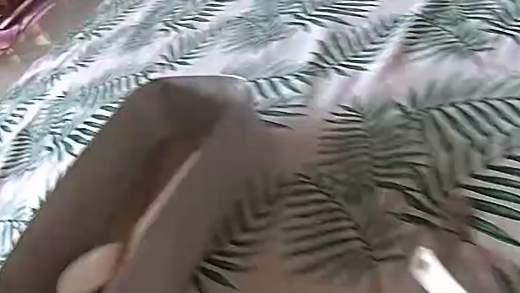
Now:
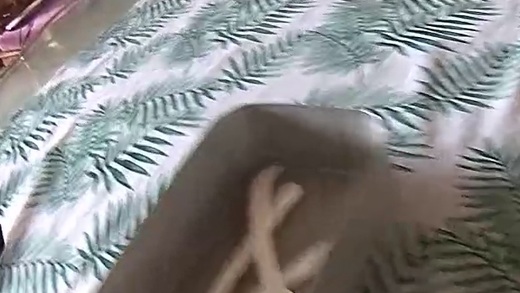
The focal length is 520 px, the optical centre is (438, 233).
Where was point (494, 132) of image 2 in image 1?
[363, 90]
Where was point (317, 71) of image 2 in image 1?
[234, 50]
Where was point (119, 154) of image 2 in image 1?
[71, 130]
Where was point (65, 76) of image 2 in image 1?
[39, 68]
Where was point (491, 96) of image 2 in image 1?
[370, 60]
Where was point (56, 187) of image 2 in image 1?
[21, 161]
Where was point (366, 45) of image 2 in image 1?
[279, 25]
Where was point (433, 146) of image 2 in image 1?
[309, 106]
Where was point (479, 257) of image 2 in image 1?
[323, 194]
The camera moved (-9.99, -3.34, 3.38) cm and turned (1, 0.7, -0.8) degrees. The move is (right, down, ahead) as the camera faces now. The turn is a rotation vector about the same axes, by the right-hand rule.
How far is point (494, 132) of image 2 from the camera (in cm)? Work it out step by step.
Match in image 1: (363, 90)
Lens distortion: too large to triangulate
Depth by eye ≈ 35.4 cm
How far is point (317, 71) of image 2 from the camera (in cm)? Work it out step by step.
Match in image 1: (234, 50)
Lens distortion: too large to triangulate
Depth by eye ≈ 43.1 cm
